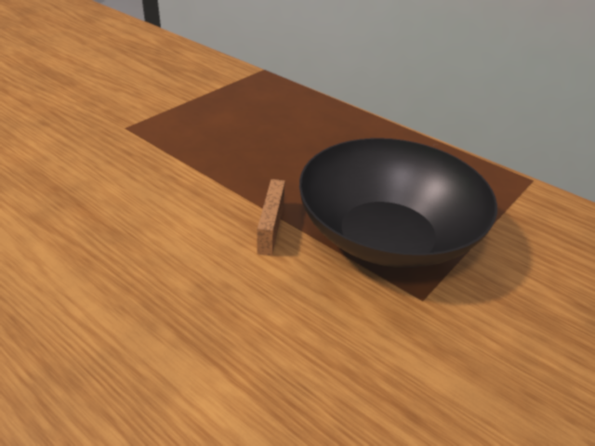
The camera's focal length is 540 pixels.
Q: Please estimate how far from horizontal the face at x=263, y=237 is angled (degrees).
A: 90°.
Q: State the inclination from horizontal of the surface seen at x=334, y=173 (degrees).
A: 50°.
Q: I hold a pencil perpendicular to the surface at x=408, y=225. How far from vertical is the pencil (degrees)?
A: 0°.
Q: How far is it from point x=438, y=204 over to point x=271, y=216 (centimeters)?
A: 13.9 cm.
